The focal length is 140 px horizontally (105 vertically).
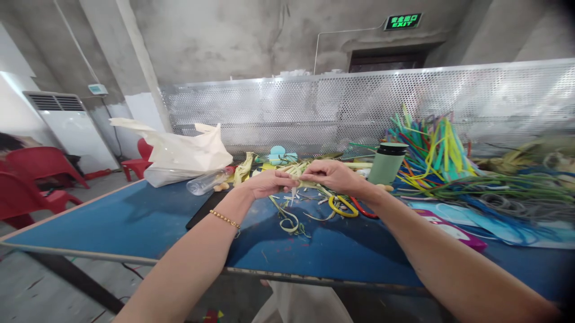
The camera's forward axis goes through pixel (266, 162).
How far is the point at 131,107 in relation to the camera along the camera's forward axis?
217.6 centimetres

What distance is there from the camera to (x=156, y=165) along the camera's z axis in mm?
480

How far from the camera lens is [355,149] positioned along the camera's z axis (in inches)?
35.96

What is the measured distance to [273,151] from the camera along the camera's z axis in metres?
0.741

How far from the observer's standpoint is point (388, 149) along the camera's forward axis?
1.393 feet

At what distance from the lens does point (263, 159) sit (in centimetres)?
76.7

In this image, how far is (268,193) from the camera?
0.308m

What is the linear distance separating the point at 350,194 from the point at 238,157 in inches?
25.64

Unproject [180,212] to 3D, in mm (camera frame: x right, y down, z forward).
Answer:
(-224, 172, 366)

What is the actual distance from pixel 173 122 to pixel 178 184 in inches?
18.08

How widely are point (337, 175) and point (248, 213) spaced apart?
0.240 meters

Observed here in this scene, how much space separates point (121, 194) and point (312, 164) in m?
0.632

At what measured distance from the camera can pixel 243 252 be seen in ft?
0.796

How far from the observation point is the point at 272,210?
1.163ft

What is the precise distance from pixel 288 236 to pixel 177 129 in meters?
0.832

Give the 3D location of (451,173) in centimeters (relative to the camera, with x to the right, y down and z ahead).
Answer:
(62.1, 5.1, 46.6)

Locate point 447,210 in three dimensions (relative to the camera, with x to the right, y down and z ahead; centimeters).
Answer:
(42.3, 14.7, 32.4)
